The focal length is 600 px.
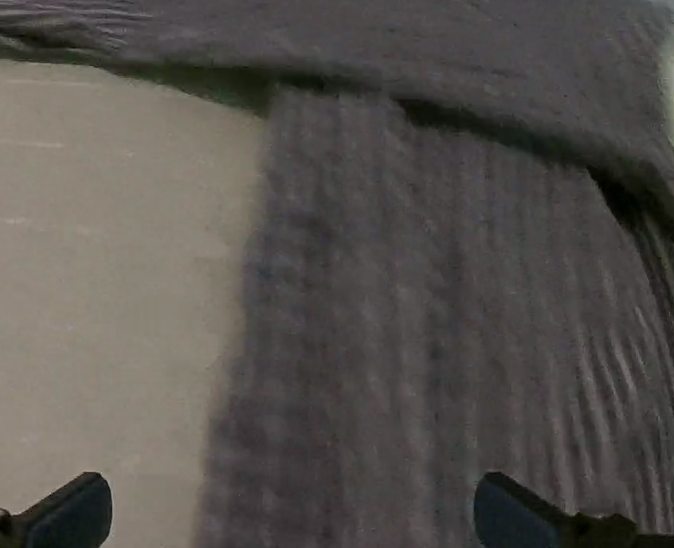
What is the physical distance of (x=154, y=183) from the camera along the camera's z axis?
11.50 inches

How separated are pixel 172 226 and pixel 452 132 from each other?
15.8cm

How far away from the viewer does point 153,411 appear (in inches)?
8.64

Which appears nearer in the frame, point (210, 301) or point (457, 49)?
point (210, 301)

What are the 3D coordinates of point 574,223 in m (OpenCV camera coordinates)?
(0.126, -0.028, 0.304)

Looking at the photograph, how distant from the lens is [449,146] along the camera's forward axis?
313 millimetres

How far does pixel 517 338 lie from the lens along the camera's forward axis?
0.861 feet

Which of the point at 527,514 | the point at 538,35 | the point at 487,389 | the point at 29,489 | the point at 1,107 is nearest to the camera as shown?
the point at 527,514

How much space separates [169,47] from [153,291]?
0.15 meters

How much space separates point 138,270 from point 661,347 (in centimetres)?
26.3

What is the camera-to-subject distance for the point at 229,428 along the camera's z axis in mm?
211

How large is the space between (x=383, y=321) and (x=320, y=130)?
10.7cm

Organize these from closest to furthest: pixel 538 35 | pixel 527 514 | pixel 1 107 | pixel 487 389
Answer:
pixel 527 514, pixel 487 389, pixel 1 107, pixel 538 35

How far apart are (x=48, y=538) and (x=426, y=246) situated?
0.22 meters

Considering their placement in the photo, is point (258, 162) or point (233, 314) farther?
point (258, 162)

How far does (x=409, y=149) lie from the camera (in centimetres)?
30.5

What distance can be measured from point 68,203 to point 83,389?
105 mm

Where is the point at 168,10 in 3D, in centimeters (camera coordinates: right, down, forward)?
(-9.9, -16.2, 33.3)

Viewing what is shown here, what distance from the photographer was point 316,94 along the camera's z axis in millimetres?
316

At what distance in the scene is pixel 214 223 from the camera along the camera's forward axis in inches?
11.07

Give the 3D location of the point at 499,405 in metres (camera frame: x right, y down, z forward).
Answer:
(0.068, 0.054, 0.242)

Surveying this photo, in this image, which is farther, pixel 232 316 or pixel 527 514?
pixel 232 316

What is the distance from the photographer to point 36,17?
31.8 cm
